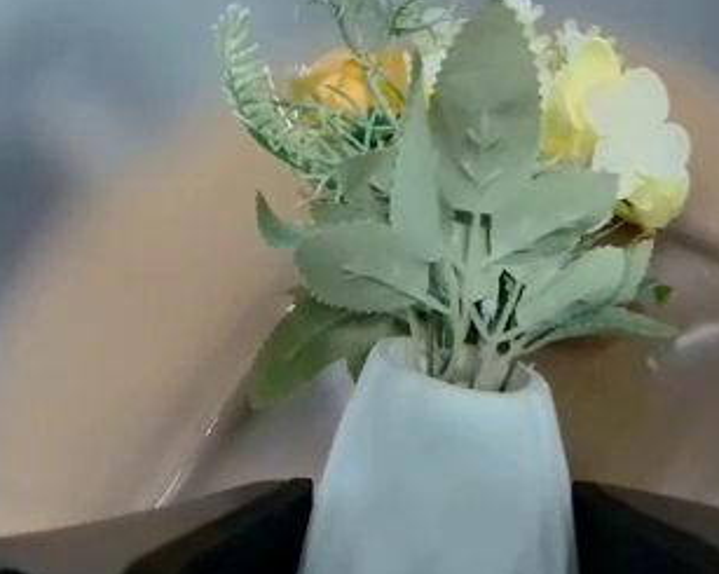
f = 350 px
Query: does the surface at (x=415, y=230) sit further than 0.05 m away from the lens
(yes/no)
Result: yes
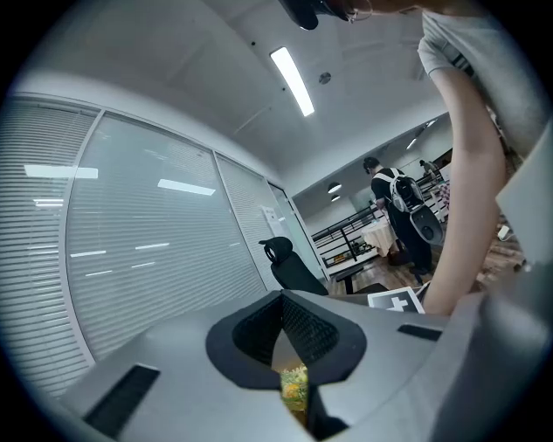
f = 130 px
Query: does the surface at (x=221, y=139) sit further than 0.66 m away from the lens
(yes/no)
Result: yes
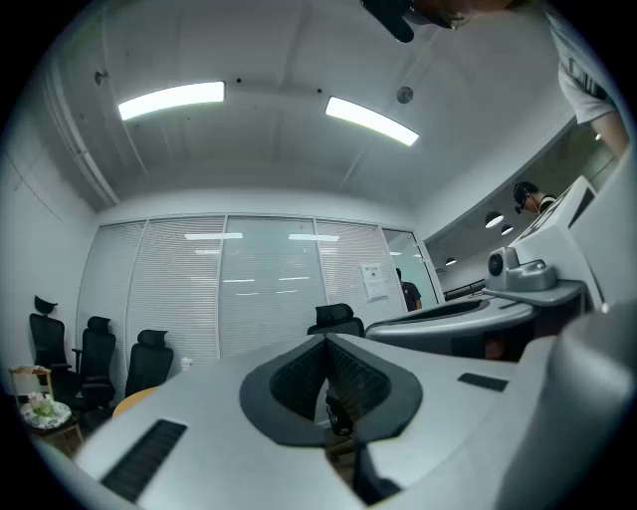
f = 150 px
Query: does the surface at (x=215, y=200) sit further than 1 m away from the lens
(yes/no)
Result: yes
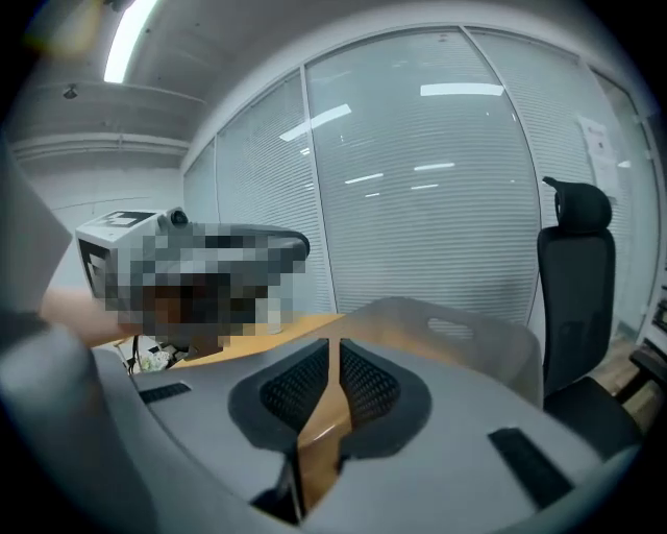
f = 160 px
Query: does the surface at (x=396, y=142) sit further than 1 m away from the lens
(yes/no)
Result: no
